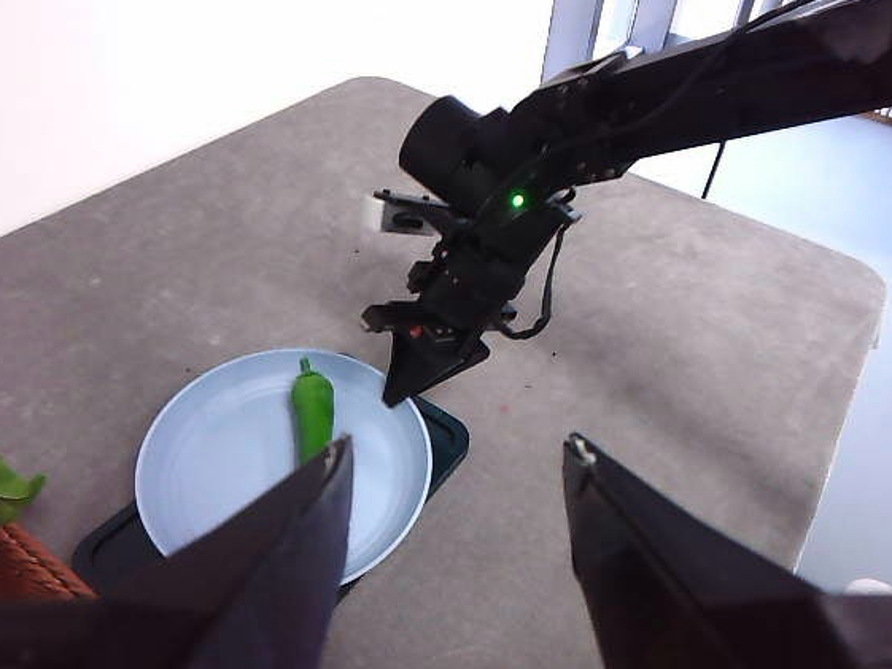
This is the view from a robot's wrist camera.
How far is it from the fingertips to the pepper near (314, 410)? (Unit: cm)
44.4 cm
